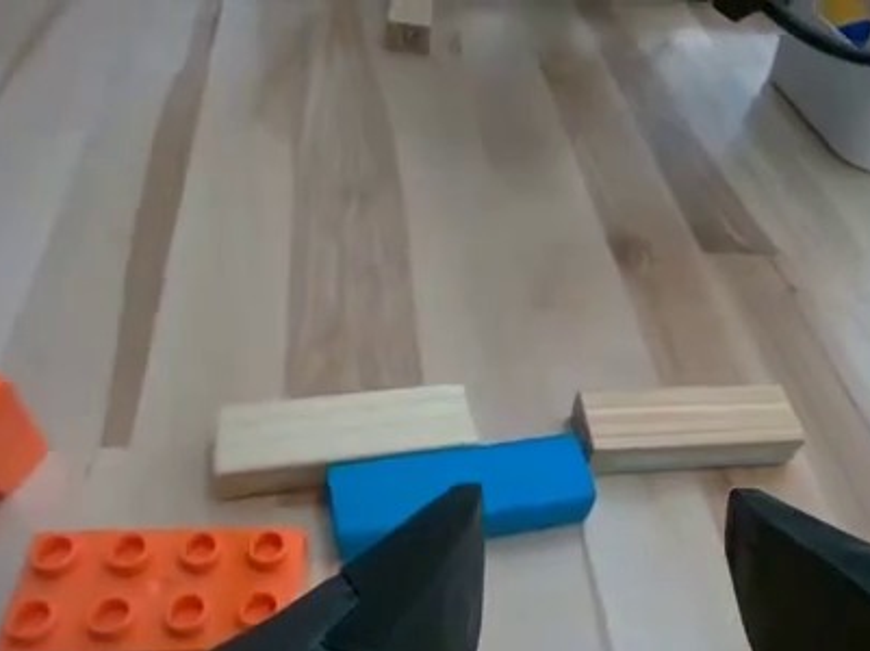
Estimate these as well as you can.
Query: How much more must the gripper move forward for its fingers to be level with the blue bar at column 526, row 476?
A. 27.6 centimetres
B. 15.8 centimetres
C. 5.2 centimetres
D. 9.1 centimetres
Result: D
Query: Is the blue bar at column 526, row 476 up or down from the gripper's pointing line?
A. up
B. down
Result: B
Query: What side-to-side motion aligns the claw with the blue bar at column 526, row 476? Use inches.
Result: 0.6 inches to the left.
